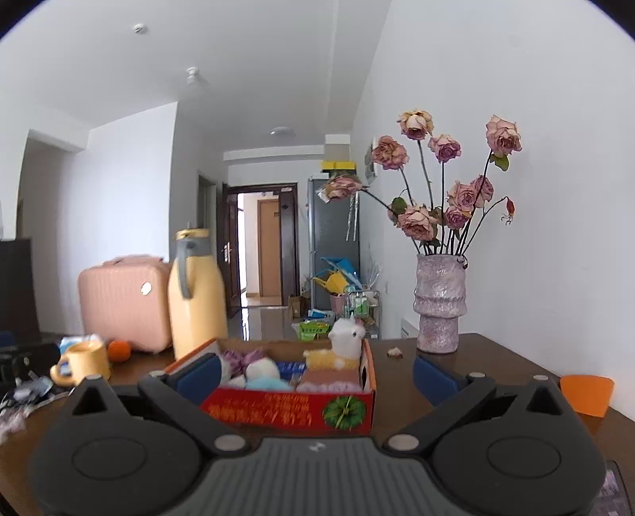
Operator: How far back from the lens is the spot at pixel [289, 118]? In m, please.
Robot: 3.35
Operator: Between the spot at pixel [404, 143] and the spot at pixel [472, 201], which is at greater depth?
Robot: spot at pixel [404, 143]
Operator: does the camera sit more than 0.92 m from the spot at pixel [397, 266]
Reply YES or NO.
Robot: YES
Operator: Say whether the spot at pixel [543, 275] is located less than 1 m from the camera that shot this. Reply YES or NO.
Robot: YES
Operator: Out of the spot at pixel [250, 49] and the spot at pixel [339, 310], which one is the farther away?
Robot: spot at pixel [339, 310]
